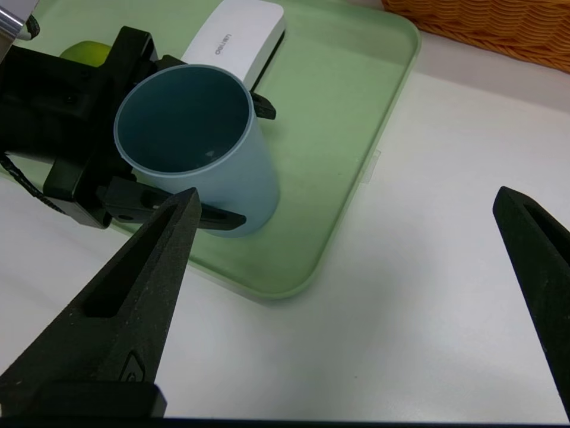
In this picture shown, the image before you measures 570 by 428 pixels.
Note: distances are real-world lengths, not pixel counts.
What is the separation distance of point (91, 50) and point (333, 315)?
0.865 ft

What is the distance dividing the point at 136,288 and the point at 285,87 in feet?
0.93

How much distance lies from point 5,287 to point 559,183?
41.9cm

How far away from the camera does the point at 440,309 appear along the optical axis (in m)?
0.24

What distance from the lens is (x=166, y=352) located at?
264 millimetres

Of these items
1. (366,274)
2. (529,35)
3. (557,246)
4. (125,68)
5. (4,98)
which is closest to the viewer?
(557,246)

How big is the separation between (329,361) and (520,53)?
288 mm

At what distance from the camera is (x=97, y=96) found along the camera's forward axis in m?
0.21

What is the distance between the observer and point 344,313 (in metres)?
0.25

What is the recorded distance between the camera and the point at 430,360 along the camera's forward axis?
0.23 m

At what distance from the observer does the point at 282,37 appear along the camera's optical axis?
0.36m

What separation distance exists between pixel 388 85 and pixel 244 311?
21.5 cm

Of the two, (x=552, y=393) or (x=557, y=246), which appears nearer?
(x=557, y=246)

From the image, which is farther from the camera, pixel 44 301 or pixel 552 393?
pixel 44 301

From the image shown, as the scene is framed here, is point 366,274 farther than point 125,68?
Yes

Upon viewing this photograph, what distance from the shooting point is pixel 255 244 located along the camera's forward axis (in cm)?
28.2

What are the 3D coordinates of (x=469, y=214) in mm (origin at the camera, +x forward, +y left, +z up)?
(267, -132, 0)

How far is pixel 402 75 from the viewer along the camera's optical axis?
1.052ft

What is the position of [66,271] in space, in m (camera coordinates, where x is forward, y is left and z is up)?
(0.300, 0.163, -0.044)

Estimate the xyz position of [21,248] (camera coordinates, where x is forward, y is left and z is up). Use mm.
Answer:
(314, 205, -27)

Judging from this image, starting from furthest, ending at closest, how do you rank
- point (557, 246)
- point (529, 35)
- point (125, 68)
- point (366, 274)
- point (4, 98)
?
point (529, 35) → point (366, 274) → point (125, 68) → point (4, 98) → point (557, 246)

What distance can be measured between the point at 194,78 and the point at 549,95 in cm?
27.4

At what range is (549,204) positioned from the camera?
0.26 meters
